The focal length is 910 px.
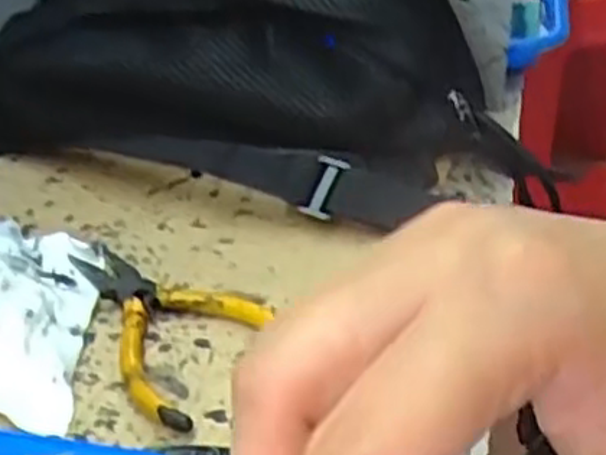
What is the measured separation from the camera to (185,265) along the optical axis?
43.4 cm

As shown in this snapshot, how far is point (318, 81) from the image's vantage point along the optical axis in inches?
18.58

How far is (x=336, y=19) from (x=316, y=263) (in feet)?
0.424

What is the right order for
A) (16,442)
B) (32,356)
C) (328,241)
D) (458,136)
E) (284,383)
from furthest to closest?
(458,136)
(328,241)
(32,356)
(16,442)
(284,383)

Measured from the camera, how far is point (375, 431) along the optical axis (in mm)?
150

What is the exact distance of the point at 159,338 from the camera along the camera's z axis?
394mm

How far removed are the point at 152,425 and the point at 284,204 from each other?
0.468 ft

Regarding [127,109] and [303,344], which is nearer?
[303,344]

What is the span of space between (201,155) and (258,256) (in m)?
0.067

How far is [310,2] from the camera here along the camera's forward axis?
467 mm

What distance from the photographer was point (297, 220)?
45.0 centimetres

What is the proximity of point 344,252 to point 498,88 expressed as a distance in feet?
0.562

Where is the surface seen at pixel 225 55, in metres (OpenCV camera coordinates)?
(-0.041, -0.091, 0.481)

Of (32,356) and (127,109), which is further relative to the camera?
(127,109)

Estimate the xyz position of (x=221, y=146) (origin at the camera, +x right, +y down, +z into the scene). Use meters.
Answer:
(-0.042, -0.042, 0.468)

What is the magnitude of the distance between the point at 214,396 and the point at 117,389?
1.62 inches

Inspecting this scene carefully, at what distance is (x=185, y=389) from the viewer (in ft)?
1.211

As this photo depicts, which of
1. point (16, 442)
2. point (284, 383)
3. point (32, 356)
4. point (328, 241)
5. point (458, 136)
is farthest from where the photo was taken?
point (458, 136)

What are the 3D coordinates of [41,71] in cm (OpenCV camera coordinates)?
(-14.5, -8.6, 50.7)

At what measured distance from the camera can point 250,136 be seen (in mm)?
499

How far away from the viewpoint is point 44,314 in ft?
1.286

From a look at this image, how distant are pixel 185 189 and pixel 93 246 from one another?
0.063 m

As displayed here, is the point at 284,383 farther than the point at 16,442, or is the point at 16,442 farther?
the point at 16,442
